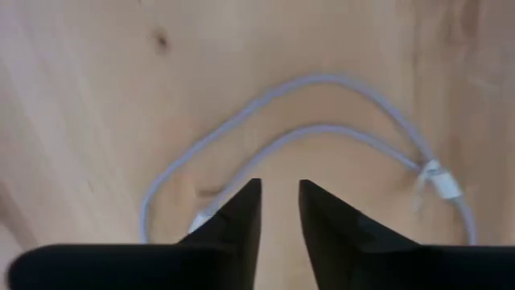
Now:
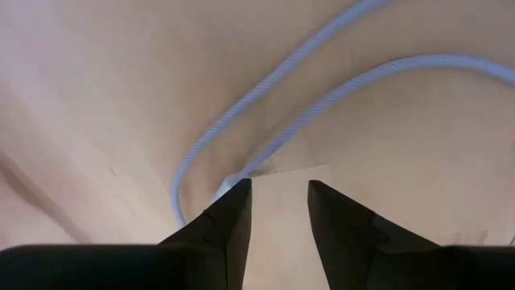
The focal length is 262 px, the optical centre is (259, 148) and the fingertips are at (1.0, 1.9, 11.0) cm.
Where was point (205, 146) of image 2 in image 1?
[177, 169]
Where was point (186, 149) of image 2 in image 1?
[158, 171]
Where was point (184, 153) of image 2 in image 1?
[157, 174]
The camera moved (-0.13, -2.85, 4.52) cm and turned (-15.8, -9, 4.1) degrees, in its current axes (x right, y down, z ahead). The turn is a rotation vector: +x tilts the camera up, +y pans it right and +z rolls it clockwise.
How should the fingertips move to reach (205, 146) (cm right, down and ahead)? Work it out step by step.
Match in image 1: (177, 169)
Lens distortion: small
With the camera's turn undone = (177, 169) rotated by (15.8, 9, -4.1) degrees = (219, 101)
Shift in y = 101 - 146 = -45 px
Pixels from centre = 101 - 148 = -47 px
Depth = (focal length · move down - pixels from centre · move ahead) / shift = (262 · (-2.85) - (-47) · 4.52) / (-45) = (-746.7 - (-212.44)) / (-45) = -534.26 / (-45) = 11.9 cm
Right of the camera = (x - centre x) · depth / focal length = (205 - 259) · 11.9 / 262 = -2.5 cm
Down from the camera = (y - centre y) · depth / focal length = (146 - 148) · 11.9 / 262 = -0.1 cm
Offset = (right, down, depth) - fingertips = (-2.5, -0.1, 11.9) - (1.0, 1.9, 11.0) = (-3.5, -2.0, 0.9) cm
If I closed now, would that point be between the fingertips? no
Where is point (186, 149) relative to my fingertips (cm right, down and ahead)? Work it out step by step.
Match in image 1: (158, 171)
Lens distortion: small
With the camera's turn undone = (158, 171) rotated by (15.8, 9, -4.1) degrees = (202, 104)
Shift in y = 104 - 149 = -45 px
Pixels from centre = 104 - 148 = -44 px
Depth = (focal length · move down - pixels from centre · move ahead) / shift = (262 · (-2.85) - (-44) · 4.52) / (-45) = (-746.7 - (-198.88)) / (-45) = -547.82 / (-45) = 12.2 cm
Right of the camera = (x - centre x) · depth / focal length = (186 - 259) · 12.2 / 262 = -3.4 cm
Down from the camera = (y - centre y) · depth / focal length = (149 - 148) · 12.2 / 262 = 0.0 cm
Offset = (right, down, depth) - fingertips = (-3.4, 0.0, 12.2) - (1.0, 1.9, 11.0) = (-4.4, -1.9, 1.2) cm
If I closed now, would that point be between the fingertips? no
